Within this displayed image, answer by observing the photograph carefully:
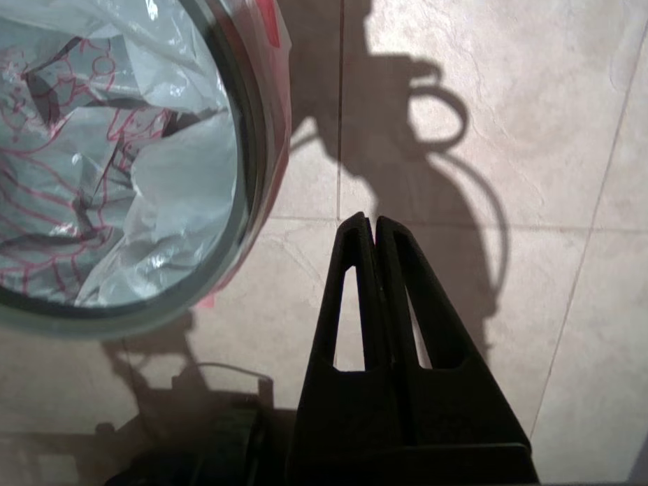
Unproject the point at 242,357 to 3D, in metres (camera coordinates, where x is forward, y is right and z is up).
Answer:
(0.647, -0.116, -0.164)

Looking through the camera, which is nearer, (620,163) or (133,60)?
(133,60)

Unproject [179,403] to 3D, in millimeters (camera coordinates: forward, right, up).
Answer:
(695, -223, -247)

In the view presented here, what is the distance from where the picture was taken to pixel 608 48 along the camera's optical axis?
17.01 inches

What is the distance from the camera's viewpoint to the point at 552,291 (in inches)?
22.09

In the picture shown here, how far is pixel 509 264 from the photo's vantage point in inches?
21.66

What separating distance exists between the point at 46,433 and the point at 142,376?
22.9cm

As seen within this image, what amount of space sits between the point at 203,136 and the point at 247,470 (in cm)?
47.2

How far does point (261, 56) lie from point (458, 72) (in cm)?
29.0

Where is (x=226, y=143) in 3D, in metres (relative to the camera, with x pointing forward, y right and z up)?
(0.274, -0.059, 0.060)

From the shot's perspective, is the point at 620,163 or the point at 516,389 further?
the point at 516,389

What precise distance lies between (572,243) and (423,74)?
0.889 ft

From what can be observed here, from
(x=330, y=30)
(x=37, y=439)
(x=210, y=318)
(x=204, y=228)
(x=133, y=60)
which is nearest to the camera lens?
(x=204, y=228)

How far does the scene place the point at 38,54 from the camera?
0.33m

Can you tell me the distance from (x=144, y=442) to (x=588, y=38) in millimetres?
825

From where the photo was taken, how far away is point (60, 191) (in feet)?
1.17

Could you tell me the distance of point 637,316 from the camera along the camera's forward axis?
0.57 metres

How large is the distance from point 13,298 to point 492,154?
45.5 centimetres

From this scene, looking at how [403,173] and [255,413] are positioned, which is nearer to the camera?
[403,173]

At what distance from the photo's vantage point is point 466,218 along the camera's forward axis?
1.733ft

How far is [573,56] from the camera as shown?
0.44 m

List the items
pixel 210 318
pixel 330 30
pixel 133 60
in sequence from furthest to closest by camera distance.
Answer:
pixel 210 318
pixel 330 30
pixel 133 60

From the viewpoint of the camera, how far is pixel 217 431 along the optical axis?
2.002 ft
